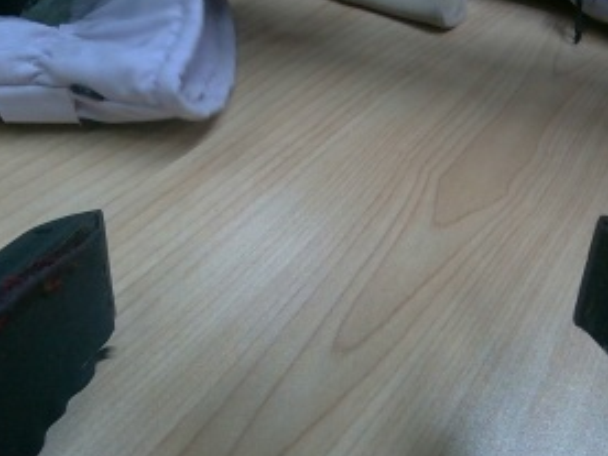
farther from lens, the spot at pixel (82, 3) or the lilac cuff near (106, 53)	The spot at pixel (82, 3)
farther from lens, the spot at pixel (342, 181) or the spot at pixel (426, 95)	The spot at pixel (426, 95)
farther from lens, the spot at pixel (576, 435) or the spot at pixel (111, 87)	The spot at pixel (111, 87)
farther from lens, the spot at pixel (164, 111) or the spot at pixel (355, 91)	The spot at pixel (355, 91)
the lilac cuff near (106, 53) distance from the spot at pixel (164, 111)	0.027 m
